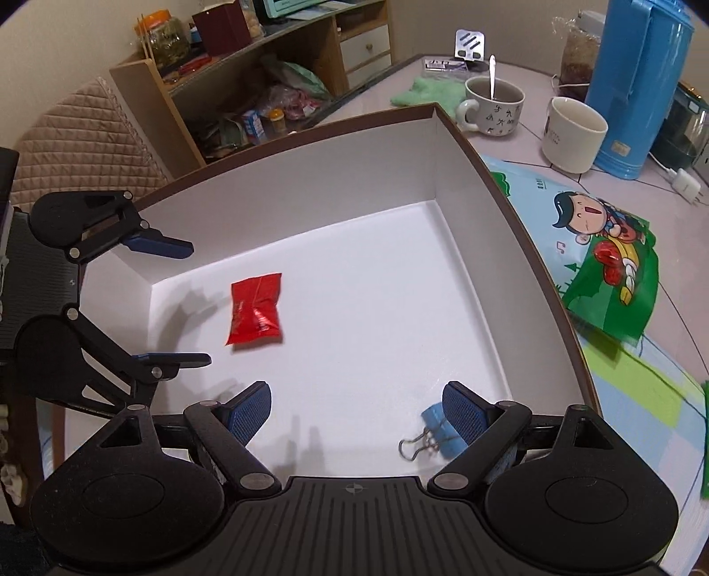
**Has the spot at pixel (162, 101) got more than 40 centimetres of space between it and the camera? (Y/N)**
Y

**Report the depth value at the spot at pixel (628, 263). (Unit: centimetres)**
20.2 centimetres

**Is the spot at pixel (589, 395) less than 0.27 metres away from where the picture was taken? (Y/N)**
Y

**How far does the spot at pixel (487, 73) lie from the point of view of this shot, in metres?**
0.488 metres

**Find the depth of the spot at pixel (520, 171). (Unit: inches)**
12.1 inches

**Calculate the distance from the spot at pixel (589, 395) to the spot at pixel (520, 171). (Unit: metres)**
0.273 metres

